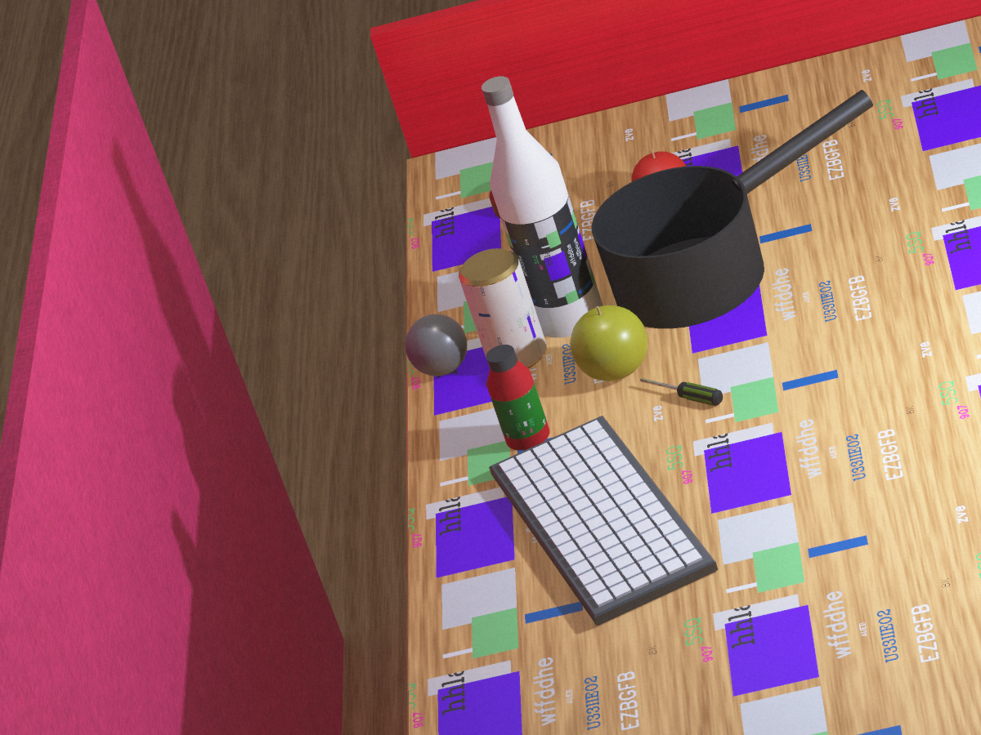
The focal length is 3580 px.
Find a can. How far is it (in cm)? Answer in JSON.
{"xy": [502, 304], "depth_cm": 375.7}
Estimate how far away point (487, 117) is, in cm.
433.0
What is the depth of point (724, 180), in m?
3.846
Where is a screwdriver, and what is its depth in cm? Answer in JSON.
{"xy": [693, 392], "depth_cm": 366.5}
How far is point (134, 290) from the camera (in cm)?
396.5
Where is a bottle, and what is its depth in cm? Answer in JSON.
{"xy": [539, 218], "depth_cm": 375.4}
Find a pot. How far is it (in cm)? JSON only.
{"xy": [696, 233], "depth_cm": 391.5}
